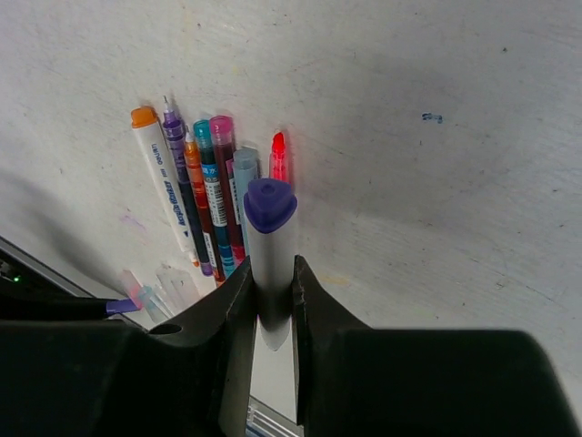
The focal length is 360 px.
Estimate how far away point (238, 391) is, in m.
0.095
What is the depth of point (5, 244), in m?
0.470
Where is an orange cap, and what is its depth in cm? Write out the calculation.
Position in the image: (144, 116)
Opposite edges: (132, 118), (155, 114)
Size in the image = √((155 - 132)² + (118 - 114)²) = 23 px
Actual size ≈ 1.2 cm
Depth = focal length · actual size / size in the image = 360 · 1.2 / 23 = 18.8 cm
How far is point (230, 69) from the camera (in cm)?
14.6
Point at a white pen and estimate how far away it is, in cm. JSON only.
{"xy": [269, 199], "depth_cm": 10.1}
